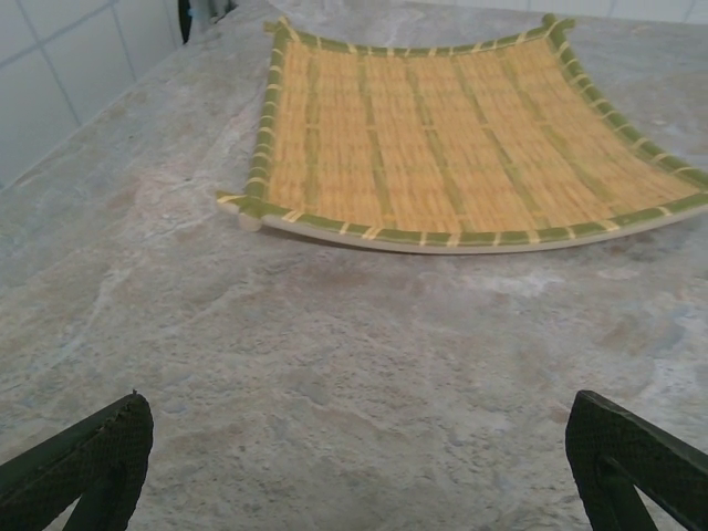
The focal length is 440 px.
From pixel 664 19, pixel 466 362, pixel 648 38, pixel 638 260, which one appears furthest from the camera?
pixel 664 19

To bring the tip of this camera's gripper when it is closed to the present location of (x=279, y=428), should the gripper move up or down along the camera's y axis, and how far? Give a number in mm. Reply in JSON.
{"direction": "down", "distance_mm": 18}

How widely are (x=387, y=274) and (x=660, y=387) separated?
0.346 feet

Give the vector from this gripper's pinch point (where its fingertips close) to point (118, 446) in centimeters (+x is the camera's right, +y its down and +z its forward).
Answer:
(-4.7, 0.2, -1.2)

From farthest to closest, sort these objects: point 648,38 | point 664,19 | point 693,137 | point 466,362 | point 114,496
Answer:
1. point 664,19
2. point 648,38
3. point 693,137
4. point 466,362
5. point 114,496

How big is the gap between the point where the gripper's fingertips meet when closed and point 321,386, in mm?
54

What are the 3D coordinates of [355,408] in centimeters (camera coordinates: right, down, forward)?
(0.1, 4.6, 14.2)

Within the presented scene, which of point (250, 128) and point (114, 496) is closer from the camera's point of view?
point (114, 496)

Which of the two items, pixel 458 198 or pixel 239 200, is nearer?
pixel 239 200

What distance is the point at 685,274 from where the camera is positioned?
0.604ft

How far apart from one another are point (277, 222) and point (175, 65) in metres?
0.232

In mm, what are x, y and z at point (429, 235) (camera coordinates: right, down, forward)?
(32, -14, 183)

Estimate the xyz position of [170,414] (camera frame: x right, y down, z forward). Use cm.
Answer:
(-5.9, 4.8, 14.0)

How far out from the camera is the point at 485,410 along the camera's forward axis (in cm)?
14.2

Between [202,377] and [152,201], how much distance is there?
0.355 feet

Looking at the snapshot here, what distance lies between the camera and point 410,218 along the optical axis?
195 mm

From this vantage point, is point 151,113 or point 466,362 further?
point 151,113

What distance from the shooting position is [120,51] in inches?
14.69

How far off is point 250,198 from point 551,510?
14.5 centimetres

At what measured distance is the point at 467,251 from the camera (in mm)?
181

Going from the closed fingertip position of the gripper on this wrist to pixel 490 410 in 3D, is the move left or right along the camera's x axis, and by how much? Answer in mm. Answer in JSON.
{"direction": "right", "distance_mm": 44}

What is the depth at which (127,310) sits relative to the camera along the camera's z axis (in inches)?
6.66

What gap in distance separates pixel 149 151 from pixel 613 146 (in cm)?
25.9

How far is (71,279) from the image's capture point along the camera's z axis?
0.180 metres

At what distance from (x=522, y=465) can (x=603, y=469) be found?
52 mm

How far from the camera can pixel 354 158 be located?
0.229 m

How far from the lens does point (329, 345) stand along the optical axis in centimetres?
15.9
